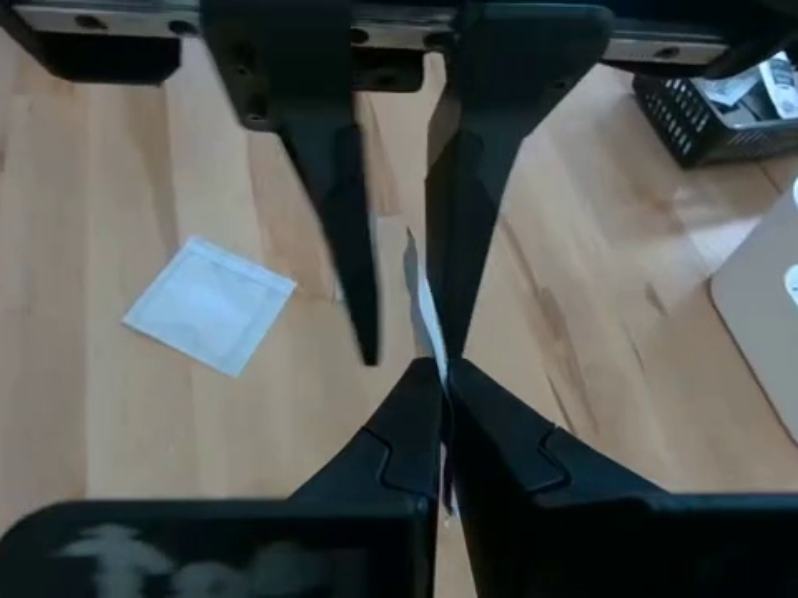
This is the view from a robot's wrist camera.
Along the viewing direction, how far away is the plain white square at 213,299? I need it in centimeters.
Close to 27.8 centimeters.
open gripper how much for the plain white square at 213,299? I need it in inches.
Maybe 2.5 inches.
